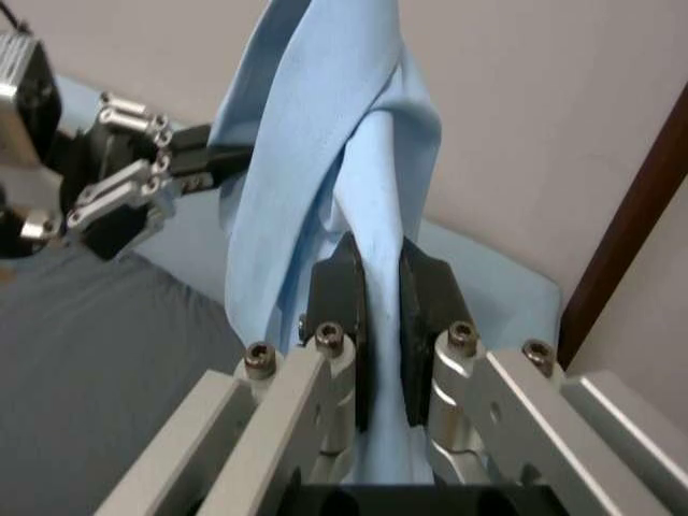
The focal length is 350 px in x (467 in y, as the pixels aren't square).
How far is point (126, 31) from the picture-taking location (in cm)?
88.7

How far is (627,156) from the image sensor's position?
557 millimetres

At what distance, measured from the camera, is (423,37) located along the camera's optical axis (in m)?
0.615

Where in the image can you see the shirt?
[334,130]

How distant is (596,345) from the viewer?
0.698 m

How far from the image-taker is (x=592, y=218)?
0.613 metres

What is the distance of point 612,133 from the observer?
554mm

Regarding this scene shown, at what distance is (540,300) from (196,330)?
93.3 centimetres

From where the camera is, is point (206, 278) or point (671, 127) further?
point (206, 278)

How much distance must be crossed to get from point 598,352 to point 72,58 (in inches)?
57.48

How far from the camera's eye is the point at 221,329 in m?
1.085

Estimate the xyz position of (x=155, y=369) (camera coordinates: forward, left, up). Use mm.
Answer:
(974, 522, -229)

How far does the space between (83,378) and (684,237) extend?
4.422ft

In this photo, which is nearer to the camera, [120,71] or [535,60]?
[535,60]

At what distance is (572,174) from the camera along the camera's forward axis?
60.1 cm

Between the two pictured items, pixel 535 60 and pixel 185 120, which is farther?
pixel 185 120

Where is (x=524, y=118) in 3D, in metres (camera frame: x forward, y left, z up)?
(0.599, -0.316, 0.184)

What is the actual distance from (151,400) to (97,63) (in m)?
0.718
